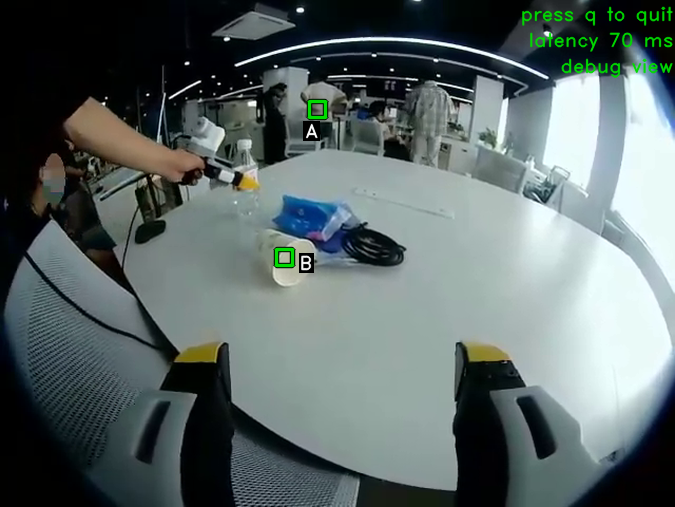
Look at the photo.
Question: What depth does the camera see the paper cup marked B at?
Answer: 29.9 centimeters.

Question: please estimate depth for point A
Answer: Point A sits about 262.1 centimeters away.

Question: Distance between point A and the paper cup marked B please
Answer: Around 303.5 centimeters, point to point.

